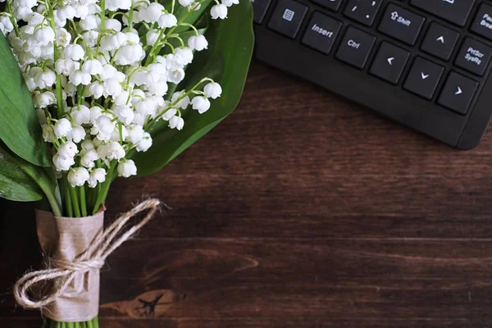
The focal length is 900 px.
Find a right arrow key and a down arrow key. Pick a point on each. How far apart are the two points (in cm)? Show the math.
Right arrow key: at (457, 93), depth ≈ 41.3 cm
Down arrow key: at (423, 78), depth ≈ 41.4 cm
Gap across the image ≈ 1.7 cm
Depth gap = 41.4 - 41.3 = 0.1 cm
Total distance = sqrt(gap across the image^2 + depth gap^2) = sqrt(1.7^2 + 0.1^2) = 1.7 cm
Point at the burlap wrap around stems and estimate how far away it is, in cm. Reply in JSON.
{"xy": [66, 251], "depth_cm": 39.1}
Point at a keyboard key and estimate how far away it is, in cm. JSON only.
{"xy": [401, 24], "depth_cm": 41.7}
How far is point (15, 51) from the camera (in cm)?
35.2
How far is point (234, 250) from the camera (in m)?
0.433
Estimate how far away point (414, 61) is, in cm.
41.5
